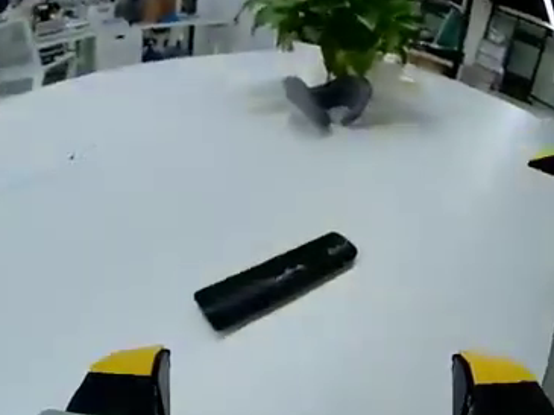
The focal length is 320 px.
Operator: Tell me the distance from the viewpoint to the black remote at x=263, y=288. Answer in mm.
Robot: Approximately 240 millimetres.
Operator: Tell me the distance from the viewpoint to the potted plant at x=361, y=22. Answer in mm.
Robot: Approximately 504 millimetres.
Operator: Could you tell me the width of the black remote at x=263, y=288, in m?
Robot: Approximately 0.038 metres.
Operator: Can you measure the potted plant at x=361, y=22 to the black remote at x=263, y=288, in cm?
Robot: Approximately 47.3 centimetres.
